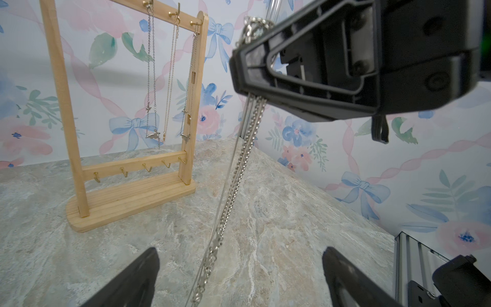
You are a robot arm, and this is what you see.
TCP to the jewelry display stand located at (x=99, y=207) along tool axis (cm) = 19.5
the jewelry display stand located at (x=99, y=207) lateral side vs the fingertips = left
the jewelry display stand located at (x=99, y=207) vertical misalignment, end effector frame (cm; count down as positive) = 14.7
